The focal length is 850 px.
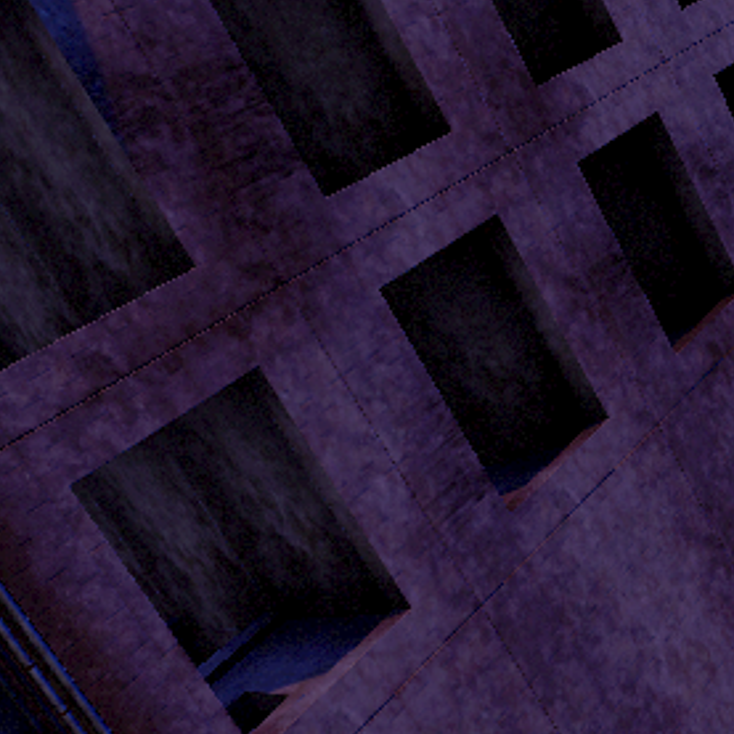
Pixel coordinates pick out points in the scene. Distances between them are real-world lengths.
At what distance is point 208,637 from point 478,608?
7250 mm

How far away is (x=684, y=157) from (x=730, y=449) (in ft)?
14.3

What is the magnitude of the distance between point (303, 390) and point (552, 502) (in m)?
3.49

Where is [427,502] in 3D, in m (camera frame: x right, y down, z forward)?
(0.65, 1.49, 8.99)

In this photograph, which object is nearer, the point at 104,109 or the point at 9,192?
the point at 104,109

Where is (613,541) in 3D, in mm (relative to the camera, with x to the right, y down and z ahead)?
(3050, 2218, 10410)

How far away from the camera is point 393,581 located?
8481 millimetres

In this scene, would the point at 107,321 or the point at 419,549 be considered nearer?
the point at 107,321

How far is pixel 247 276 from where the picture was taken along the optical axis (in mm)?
8512

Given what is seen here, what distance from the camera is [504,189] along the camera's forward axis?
10.9 m

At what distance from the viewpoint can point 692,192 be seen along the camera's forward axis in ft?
43.7

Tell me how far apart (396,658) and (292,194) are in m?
4.86

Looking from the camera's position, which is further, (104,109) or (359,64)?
(359,64)

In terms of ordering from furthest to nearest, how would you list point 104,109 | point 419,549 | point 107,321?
point 419,549, point 104,109, point 107,321

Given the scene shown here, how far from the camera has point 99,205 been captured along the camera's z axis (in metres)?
9.87

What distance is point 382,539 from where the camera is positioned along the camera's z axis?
8534 mm

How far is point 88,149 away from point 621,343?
691cm

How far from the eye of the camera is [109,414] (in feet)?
24.1

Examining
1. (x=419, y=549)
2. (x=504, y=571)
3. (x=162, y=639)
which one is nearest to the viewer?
(x=162, y=639)

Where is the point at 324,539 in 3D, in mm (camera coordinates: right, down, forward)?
(-516, 2119, 10018)

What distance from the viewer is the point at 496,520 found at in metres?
9.45

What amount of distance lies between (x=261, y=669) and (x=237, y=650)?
3.00ft

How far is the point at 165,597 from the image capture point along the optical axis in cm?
1503
